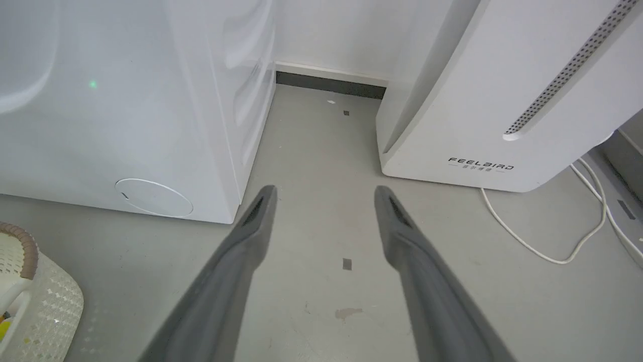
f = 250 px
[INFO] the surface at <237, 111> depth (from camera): 39.2 cm
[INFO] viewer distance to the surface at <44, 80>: 22.2 cm
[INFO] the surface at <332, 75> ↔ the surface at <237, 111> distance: 45.8 cm
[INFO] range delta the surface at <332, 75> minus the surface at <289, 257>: 31.1 cm
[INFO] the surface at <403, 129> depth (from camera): 51.1 cm
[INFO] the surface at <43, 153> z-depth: 30.9 cm
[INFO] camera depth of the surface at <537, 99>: 39.2 cm
